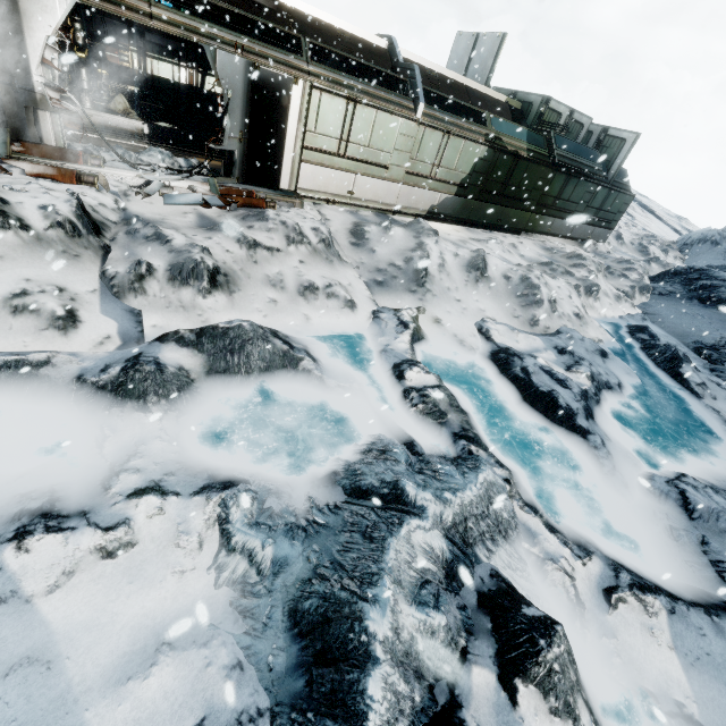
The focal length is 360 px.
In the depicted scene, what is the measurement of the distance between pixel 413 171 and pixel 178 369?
1059cm

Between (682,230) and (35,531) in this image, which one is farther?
(682,230)

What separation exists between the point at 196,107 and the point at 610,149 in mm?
19062

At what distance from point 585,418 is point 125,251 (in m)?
8.96

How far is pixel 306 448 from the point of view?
5098 mm

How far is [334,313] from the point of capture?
763 cm

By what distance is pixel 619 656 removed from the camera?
12.4 ft

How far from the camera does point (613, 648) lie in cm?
381

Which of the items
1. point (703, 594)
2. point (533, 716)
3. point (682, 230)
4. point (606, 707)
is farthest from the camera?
point (682, 230)

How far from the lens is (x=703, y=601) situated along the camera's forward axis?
14.6ft

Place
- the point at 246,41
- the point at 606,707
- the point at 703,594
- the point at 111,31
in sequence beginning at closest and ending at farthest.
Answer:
1. the point at 606,707
2. the point at 703,594
3. the point at 246,41
4. the point at 111,31

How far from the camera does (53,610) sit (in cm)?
282

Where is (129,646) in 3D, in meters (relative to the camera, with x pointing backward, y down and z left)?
(-2.78, 2.17, 1.78)

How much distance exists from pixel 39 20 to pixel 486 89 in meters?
14.6

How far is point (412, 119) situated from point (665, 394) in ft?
35.1

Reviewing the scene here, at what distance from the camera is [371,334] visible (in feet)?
25.1

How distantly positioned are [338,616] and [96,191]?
8677 mm

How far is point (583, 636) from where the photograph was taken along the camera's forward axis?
390cm

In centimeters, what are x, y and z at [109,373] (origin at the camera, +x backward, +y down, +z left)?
(-467, 14, 326)

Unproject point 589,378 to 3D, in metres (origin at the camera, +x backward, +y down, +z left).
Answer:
(-8.17, 0.34, -5.09)

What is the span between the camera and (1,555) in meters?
2.93

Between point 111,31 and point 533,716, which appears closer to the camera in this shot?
point 533,716

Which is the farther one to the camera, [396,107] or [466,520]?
[396,107]
